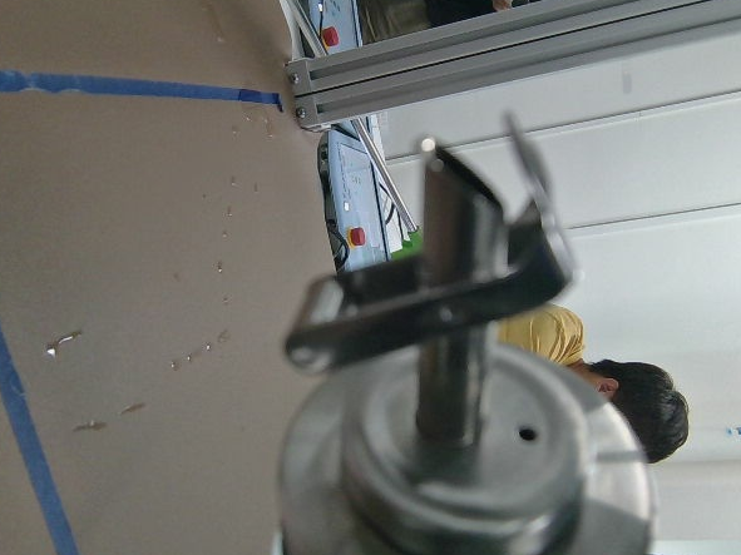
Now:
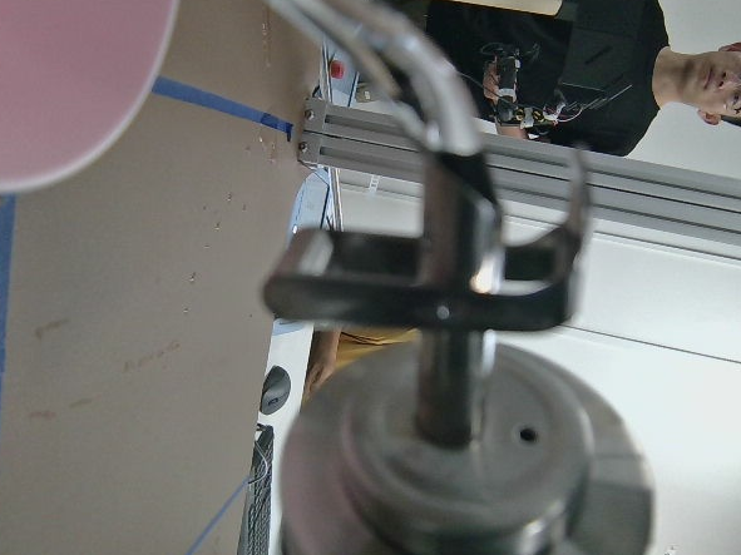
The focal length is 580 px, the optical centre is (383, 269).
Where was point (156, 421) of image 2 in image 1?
[234, 413]
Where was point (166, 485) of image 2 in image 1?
[273, 473]
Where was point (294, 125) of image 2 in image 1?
[280, 94]
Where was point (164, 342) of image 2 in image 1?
[212, 336]
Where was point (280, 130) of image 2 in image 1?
[267, 103]
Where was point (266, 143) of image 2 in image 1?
[255, 119]
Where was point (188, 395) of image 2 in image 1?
[264, 382]
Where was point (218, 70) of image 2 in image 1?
[163, 57]
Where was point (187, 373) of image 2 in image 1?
[253, 362]
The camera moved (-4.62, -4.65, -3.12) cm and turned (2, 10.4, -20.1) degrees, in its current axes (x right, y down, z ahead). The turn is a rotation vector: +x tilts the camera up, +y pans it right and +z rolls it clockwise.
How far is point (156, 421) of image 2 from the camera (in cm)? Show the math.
In image 1: (234, 413)
Lens distortion: small
With the camera's turn undone = (234, 413) rotated by (-2, -10.4, 20.1) degrees = (66, 361)
Shift in x = 66 - 156 = -90 px
Pixels from centre = 66 - 383 = -317 px
Depth = (focal length * move right - pixels from centre * move ahead) / shift = (580 * (-4.62) - (-317) * (-3.12)) / (-90) = (-2679.6 - 989.04) / (-90) = -3668.64 / (-90) = 40.8 cm
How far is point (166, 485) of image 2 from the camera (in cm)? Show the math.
In image 1: (273, 473)
Lens distortion: small
With the camera's turn undone = (273, 473) rotated by (-2, -10.4, 20.1) degrees = (85, 436)
Shift in x = 85 - 166 = -81 px
Pixels from centre = 85 - 383 = -298 px
Depth = (focal length * move right - pixels from centre * move ahead) / shift = (580 * (-4.62) - (-298) * (-3.12)) / (-81) = (-2679.6 - 929.76) / (-81) = -3609.36 / (-81) = 44.6 cm
